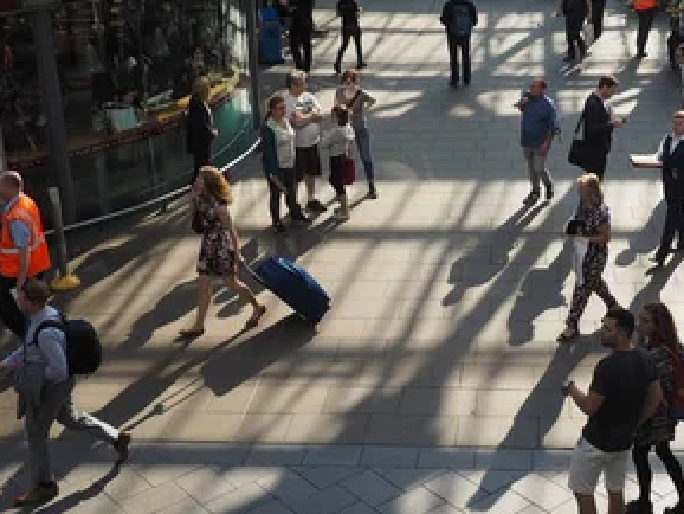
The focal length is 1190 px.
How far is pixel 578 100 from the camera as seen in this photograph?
50.8 ft

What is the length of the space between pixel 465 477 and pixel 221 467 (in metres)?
1.56

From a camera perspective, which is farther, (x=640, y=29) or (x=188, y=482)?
(x=640, y=29)

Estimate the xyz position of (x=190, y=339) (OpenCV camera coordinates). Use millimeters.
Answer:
(-1163, 637, 9561)

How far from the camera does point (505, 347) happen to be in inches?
360

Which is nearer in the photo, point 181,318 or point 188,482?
point 188,482

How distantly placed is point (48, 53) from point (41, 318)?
14.8 ft

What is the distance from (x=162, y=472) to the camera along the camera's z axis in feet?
25.6

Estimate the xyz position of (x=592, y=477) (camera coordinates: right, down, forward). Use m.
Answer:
(1.31, 1.15, 6.23)

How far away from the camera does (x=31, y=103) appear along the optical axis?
11449mm

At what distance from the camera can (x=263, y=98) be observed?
623 inches

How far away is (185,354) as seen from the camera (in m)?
9.35

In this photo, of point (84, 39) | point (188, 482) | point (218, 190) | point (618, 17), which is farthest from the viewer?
point (618, 17)

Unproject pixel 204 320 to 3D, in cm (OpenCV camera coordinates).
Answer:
(-108, 50, 976)

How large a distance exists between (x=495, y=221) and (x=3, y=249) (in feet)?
15.5

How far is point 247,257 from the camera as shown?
11.2 m

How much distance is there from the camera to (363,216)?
39.3 feet

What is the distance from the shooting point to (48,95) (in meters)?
11.1

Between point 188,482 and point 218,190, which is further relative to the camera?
point 218,190

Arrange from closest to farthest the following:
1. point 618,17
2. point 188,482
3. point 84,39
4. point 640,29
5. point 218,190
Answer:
point 188,482
point 218,190
point 84,39
point 640,29
point 618,17

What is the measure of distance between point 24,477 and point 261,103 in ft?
26.2

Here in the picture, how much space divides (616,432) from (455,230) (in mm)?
5479

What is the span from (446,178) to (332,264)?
2.48 m
